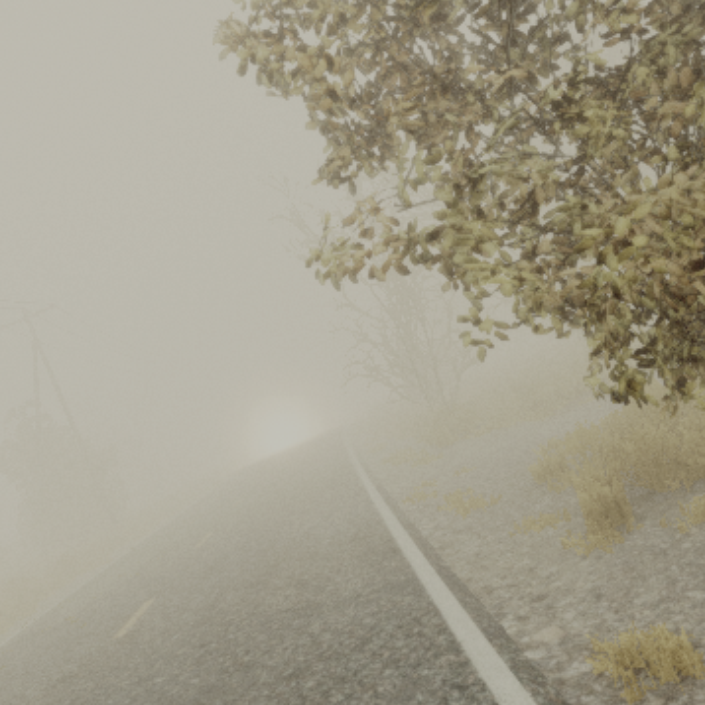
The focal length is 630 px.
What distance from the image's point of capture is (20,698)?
22.0 feet

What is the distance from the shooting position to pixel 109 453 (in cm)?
3417

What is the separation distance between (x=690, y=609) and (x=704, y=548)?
875mm

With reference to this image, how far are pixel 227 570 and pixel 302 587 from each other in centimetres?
273

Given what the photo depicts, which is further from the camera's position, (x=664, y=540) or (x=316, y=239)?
(x=316, y=239)

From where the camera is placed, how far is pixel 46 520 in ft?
97.6

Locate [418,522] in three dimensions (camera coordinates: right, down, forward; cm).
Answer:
(85, 226, 856)

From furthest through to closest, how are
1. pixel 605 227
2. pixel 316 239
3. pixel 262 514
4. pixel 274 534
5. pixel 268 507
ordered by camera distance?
pixel 316 239 > pixel 268 507 > pixel 262 514 > pixel 274 534 > pixel 605 227

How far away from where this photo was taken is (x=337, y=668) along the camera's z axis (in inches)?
177

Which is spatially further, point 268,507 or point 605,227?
point 268,507

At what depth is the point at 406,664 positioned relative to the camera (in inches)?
166

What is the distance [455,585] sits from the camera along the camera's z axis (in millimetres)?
5518

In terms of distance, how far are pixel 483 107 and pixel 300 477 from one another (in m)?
16.0

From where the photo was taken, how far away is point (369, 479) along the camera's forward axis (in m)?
13.5

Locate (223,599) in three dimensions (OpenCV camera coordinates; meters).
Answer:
(-1.55, 2.92, 7.52)

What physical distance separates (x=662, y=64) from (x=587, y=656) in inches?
132

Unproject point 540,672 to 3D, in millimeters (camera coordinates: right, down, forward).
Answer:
(1069, 1839, 3789)

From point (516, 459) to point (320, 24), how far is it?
804cm

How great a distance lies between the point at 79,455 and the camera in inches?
1335

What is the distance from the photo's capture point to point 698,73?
10.9ft

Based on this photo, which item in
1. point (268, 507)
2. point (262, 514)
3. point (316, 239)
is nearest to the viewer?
point (262, 514)

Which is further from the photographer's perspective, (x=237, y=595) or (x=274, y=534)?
(x=274, y=534)
